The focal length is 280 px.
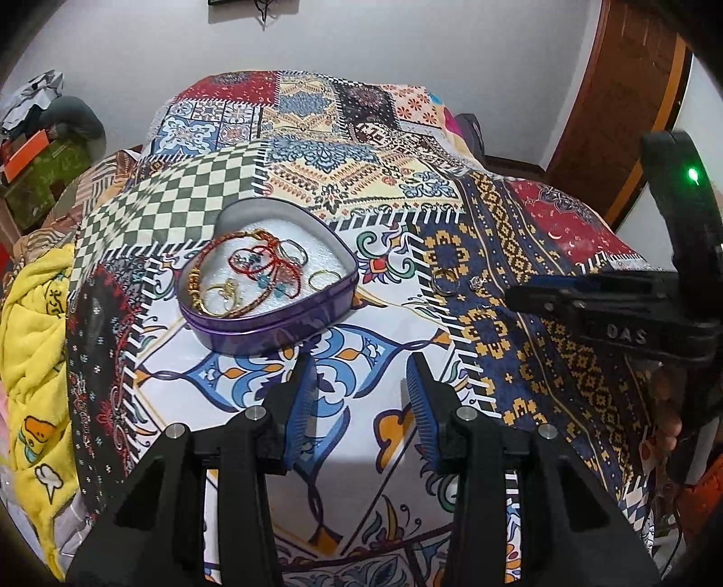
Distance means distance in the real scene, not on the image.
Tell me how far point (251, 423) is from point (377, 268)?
146 mm

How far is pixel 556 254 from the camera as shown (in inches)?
8.66

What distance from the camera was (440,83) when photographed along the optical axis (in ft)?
3.893

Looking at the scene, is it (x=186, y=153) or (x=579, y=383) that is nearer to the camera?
(x=579, y=383)

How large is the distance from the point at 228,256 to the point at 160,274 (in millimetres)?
66

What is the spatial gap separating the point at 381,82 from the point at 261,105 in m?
1.000

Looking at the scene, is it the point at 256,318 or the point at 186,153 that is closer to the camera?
the point at 256,318

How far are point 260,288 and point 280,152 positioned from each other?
0.514ft

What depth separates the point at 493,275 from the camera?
217 millimetres

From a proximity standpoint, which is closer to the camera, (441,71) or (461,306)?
(461,306)

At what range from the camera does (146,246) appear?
0.169 metres

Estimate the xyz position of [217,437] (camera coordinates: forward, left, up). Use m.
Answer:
(0.068, 0.045, -0.045)

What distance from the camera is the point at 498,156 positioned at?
5.476 ft

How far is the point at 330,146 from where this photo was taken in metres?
0.258

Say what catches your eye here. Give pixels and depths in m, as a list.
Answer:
- patchwork bedspread (316, 118): 0.497 m
- jewelry (253, 270): 0.149 m

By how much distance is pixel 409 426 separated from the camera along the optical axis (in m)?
0.129

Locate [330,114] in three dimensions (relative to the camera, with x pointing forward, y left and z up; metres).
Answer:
(0.512, 0.070, 0.384)

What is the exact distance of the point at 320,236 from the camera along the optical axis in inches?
6.75
